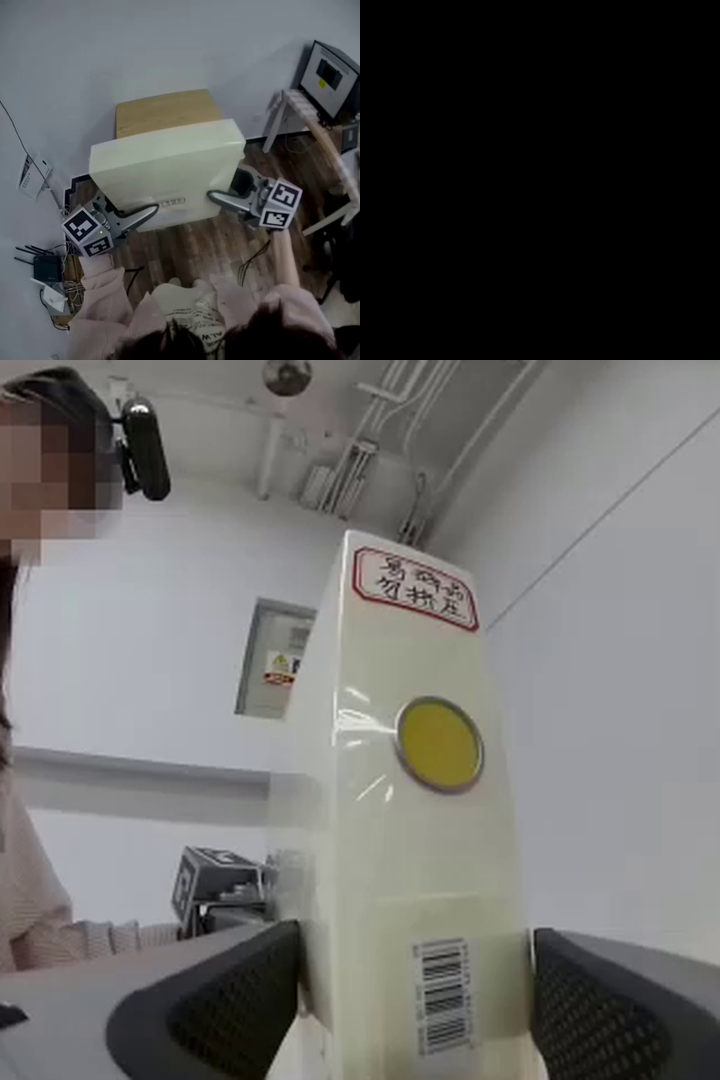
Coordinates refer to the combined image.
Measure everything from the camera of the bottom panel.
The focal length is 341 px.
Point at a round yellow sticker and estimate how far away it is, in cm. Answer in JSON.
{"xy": [436, 743], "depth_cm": 10.1}
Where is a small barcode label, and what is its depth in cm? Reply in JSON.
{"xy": [441, 1001], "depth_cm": 8.2}
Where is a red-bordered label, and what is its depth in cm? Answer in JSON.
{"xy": [419, 583], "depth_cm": 10.7}
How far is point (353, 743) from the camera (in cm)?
9.6
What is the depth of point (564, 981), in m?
0.077
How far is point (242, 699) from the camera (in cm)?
103.9
